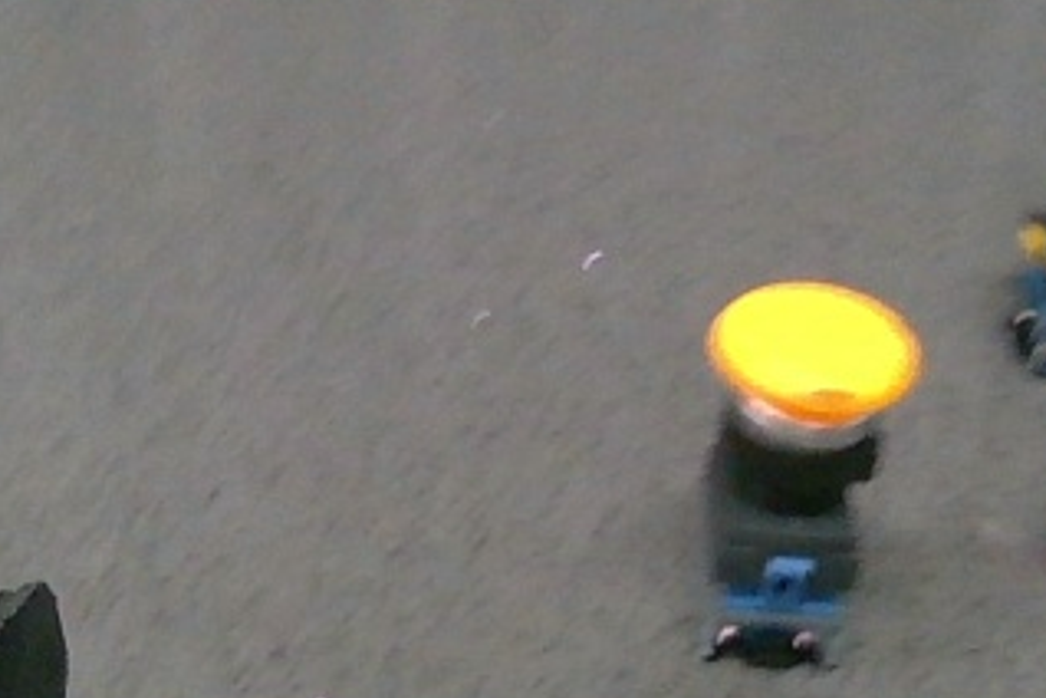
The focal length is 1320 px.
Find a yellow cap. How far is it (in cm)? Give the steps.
Location: (817, 353)
Endpoints: (722, 311), (906, 390)
Apparent size = √((906 - 722)² + (390 - 311)²) = 200 px
True size ≈ 3.8 cm
Distance from the camera = focal length × true size / apparent size = 1320 × 3.8 / 200 = 25.1 cm
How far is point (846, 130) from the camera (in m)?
0.495
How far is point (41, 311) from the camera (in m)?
0.384
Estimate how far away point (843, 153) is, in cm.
47.9
